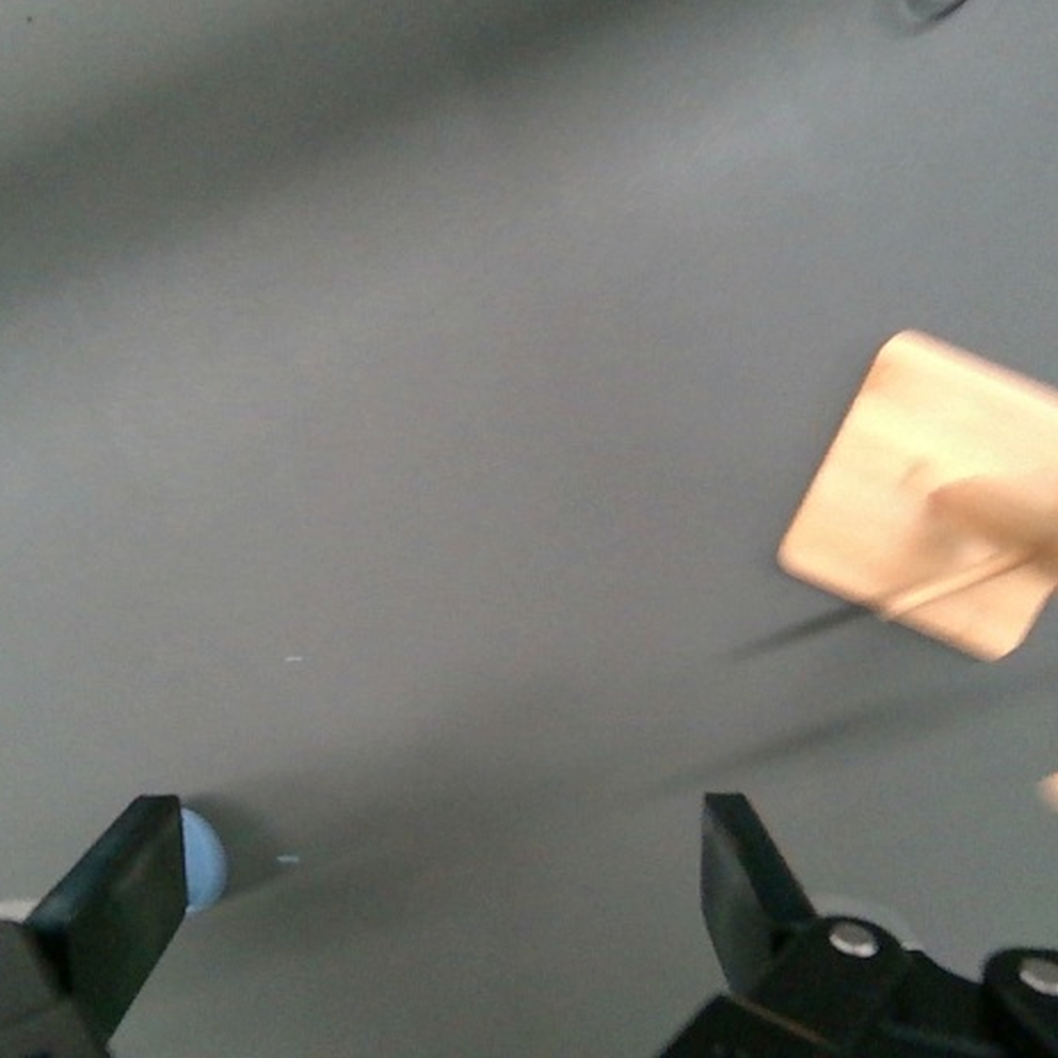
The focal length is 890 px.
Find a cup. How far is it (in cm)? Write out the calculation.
Position in the image: (204, 855)
Opposite edges: (203, 815), (207, 907)
Size in pixels = √((207 - 203)² + (907 - 815)²) = 92 px
Real size ≈ 6.9 cm
Depth = focal length × real size / size in pixels = 890 × 6.9 / 92 = 66.8 cm
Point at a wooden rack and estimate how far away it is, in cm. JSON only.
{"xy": [1029, 533], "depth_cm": 42.5}
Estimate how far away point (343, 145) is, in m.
0.569
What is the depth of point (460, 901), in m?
0.655
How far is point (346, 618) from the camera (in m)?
0.627
